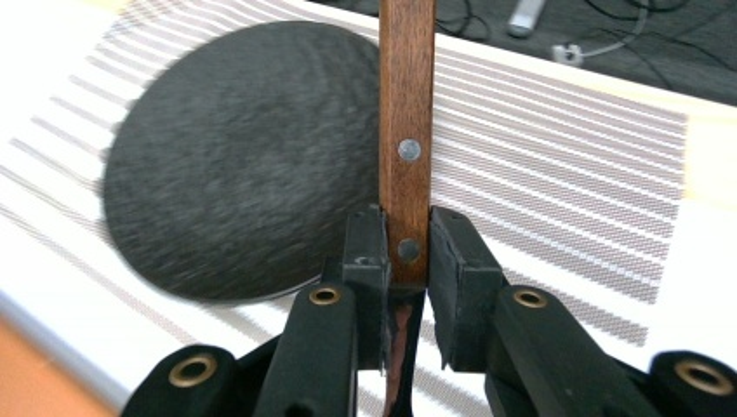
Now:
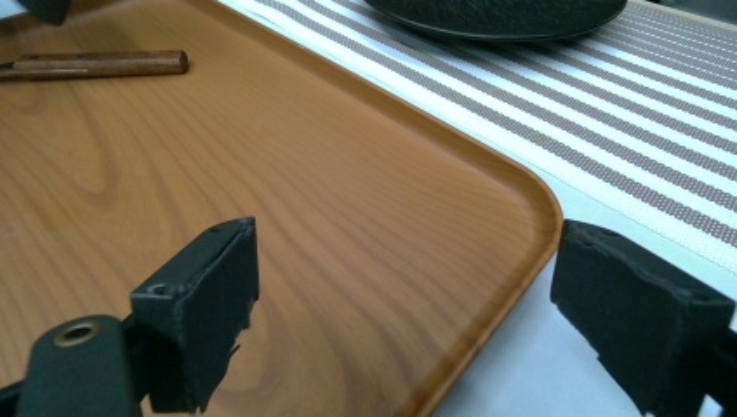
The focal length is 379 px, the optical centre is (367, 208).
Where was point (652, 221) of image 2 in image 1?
out of view
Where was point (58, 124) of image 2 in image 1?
out of view
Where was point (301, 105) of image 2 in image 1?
out of view
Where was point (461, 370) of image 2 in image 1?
out of view
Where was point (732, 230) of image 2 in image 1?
out of view
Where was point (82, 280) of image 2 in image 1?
out of view
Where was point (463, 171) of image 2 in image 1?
out of view
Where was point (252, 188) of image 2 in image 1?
out of view
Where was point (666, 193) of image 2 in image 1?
out of view
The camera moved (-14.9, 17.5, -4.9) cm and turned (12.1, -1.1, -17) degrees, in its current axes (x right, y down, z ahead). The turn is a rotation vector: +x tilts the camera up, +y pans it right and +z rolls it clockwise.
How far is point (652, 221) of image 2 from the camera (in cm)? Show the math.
Match in image 1: out of view, so can't triangulate
Estimated depth ≈ 17.5 cm
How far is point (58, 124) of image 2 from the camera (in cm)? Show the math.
Match in image 1: out of view, so can't triangulate
Estimated depth ≈ 21.5 cm
